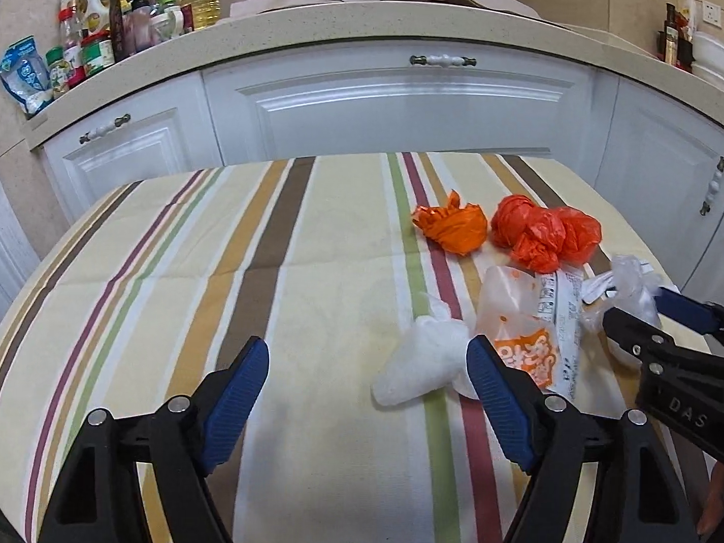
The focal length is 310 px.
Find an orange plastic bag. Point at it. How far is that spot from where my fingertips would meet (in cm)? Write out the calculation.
Where the fingertips would meet: pixel (368, 342), depth ≈ 13.1 cm
Orange plastic bag: pixel (459, 229), depth ≈ 22.3 cm
Ahead = object depth - fingertip depth = 22.3 - 13.1 = 9.2 cm
Right of the fingertips ≈ 6.7 cm
Down from the fingertips ≈ -5.8 cm
Total distance = sqrt(ahead^2 + right^2 + down^2) = sqrt(9.2^2 + 6.7^2 + (-5.8)^2) = 12.8 cm
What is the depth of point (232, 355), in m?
0.181
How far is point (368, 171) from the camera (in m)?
0.362
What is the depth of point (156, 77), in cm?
34.2
